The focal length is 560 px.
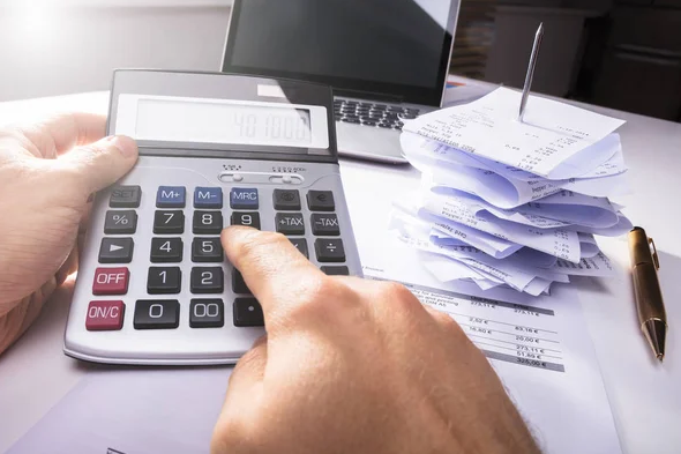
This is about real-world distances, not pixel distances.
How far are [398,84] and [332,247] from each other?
440 mm

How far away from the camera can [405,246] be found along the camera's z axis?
0.49 meters

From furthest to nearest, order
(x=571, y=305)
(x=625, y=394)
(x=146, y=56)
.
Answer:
(x=146, y=56), (x=571, y=305), (x=625, y=394)

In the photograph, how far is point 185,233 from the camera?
0.39 metres

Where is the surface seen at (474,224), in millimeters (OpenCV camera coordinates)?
(112, -2, 468)

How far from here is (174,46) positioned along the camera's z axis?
0.94m

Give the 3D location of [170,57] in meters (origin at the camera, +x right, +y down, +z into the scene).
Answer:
(-0.29, -0.29, 0.94)

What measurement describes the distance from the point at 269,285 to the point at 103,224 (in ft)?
0.48

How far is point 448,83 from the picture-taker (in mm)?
955

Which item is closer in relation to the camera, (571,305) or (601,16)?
(571,305)

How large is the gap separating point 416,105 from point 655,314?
444 mm

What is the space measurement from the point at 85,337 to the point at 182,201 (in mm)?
124

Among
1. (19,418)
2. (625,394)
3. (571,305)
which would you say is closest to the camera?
(19,418)

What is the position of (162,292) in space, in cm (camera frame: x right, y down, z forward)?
(-11, 4, 35)

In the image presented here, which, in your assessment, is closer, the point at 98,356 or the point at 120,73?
the point at 98,356

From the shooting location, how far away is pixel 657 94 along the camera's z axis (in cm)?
210

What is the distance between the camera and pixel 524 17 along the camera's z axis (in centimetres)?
192

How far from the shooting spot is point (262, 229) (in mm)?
400

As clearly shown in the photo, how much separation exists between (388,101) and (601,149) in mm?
346

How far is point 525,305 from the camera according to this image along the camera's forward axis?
43cm

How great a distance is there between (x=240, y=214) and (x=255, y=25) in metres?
0.44

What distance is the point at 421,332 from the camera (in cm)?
29

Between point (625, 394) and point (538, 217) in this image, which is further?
point (538, 217)
